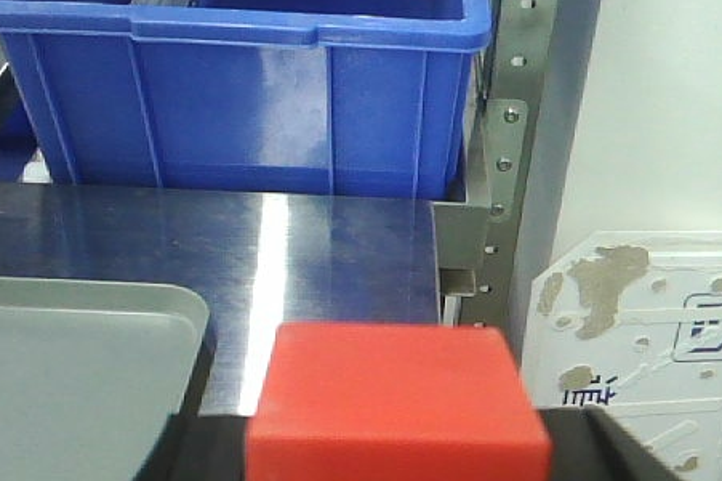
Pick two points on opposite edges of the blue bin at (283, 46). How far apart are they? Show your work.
Actual size ≈ 32.6 cm
Edge pixels: (4, 46), (485, 46)
Apparent size = 485 − 4 = 481 px
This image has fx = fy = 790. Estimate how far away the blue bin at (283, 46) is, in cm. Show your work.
Depth = focal length × actual size ÷ apparent size = 790 × 32.6 ÷ 481 = 53.5 cm
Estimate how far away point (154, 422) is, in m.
0.409
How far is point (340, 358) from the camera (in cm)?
9.7
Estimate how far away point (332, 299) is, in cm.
50.8
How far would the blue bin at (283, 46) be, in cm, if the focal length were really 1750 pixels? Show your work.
Depth = focal length × actual size ÷ apparent size = 1750 × 32.6 ÷ 481 = 118.6 cm
